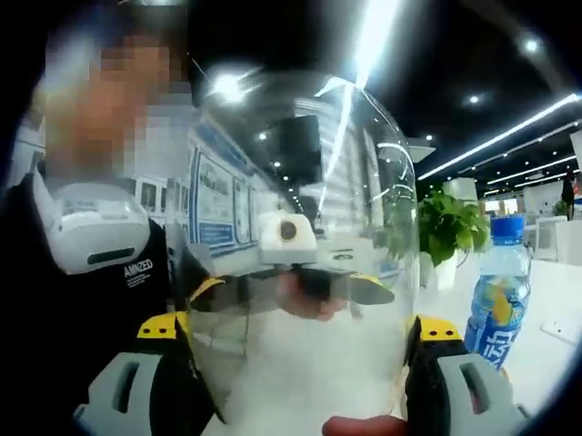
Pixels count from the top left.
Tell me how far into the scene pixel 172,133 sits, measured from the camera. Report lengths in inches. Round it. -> roughly 57 in
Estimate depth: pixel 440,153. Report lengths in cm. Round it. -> roughly 319 cm
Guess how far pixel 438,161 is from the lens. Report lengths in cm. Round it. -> roughly 349 cm
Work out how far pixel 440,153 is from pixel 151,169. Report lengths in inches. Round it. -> roughly 193 in
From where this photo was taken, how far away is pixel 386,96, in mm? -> roughly 2095 mm
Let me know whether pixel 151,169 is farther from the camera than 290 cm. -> no
